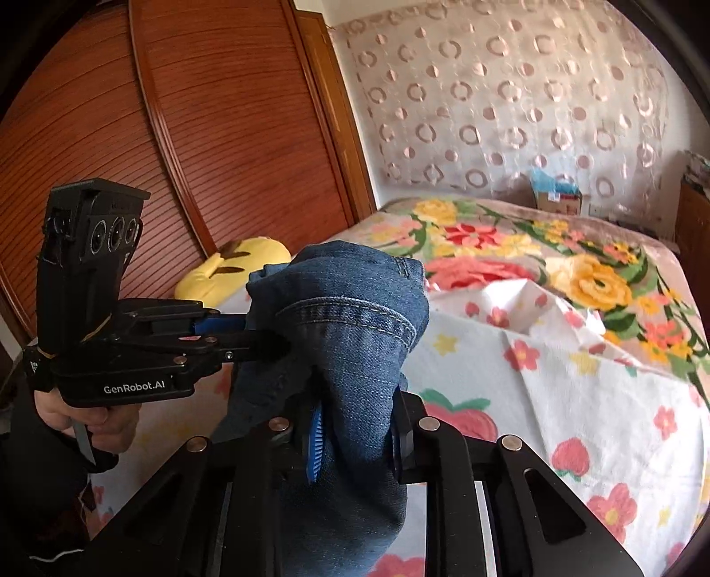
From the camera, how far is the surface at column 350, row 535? 8.4 centimeters
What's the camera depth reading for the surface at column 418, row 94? 137.0 centimeters
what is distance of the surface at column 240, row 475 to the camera 5.7 centimeters
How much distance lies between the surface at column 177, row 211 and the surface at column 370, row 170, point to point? 170.0 centimeters
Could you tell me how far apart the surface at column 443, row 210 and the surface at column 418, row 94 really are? 100.2 centimeters
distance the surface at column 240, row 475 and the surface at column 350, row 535 6.3 centimeters
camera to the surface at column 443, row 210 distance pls 110.9 centimeters
